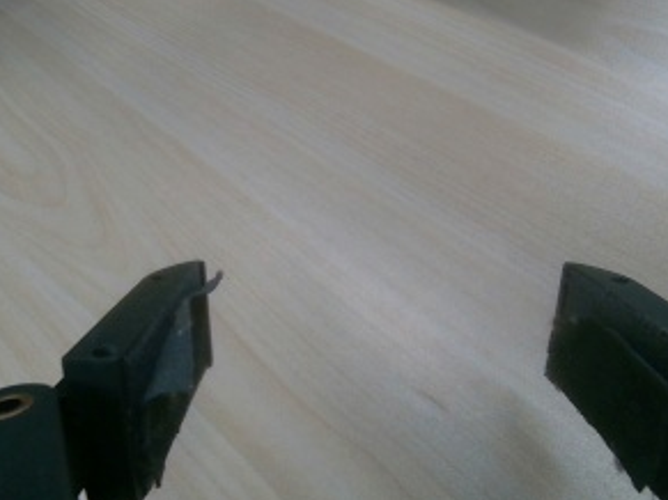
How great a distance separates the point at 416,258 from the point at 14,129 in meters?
0.18

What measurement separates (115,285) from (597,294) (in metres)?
0.14

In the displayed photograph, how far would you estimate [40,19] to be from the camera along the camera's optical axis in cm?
25.9

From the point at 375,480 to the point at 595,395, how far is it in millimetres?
58

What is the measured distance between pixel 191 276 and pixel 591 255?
0.364ft

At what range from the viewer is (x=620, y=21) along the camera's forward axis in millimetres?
190

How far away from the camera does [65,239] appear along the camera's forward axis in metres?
0.17

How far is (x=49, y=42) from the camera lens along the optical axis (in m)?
0.25

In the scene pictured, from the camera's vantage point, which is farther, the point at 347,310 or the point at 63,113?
the point at 63,113

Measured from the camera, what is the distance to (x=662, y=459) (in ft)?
0.23

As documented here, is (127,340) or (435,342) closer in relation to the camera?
(127,340)

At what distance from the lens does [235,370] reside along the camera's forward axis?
0.14 metres

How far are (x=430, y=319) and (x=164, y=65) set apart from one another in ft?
0.54

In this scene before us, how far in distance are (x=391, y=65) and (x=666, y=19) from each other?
0.341 ft

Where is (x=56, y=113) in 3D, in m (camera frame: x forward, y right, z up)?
(0.215, -0.120, 0.059)

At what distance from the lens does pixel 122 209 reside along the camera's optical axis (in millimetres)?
178

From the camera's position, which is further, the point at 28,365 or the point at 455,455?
the point at 28,365

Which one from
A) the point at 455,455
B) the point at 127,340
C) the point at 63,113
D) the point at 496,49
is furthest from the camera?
the point at 63,113

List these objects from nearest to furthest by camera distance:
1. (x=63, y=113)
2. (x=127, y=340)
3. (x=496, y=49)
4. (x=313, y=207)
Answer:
(x=127, y=340)
(x=313, y=207)
(x=496, y=49)
(x=63, y=113)

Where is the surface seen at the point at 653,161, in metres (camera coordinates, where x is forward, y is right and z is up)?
(0.154, 0.099, 0.027)

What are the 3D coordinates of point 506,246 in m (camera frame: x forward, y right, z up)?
(0.146, 0.051, 0.001)

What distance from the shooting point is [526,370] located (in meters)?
0.13

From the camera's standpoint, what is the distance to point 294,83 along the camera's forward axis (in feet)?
0.66
